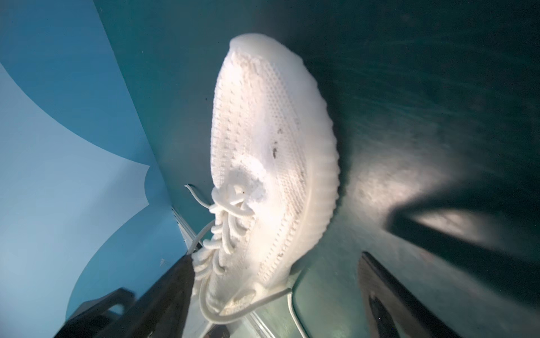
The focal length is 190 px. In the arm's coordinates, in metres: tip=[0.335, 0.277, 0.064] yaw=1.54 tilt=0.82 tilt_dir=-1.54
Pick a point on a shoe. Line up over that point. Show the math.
Shoe: pixel (271, 140)
Spot straight below the gripper: (294, 240)
Gap right in the image ≈ -0.019 m
Gap up in the image ≈ 0.050 m
Image right, in the arm's axes = (cos(yaw), sin(yaw)) = (cos(1.54), sin(1.54)) = (0.031, 1.000)
Image up, in the arm's axes = (-sin(yaw), cos(yaw)) = (-1.000, 0.031)
Move = gap right · image right + gap up · image up = -0.019 · (0.031, 1.000) + 0.050 · (-1.000, 0.031) = (-0.051, -0.017) m
New position = tip + move = (0.335, 0.277) + (-0.051, -0.017) = (0.284, 0.260) m
Length of the move = √((-0.051)² + (-0.017)²) = 0.054 m
Lined up to begin with (within 0.02 m)? 0.054 ≥ 0.02, so no
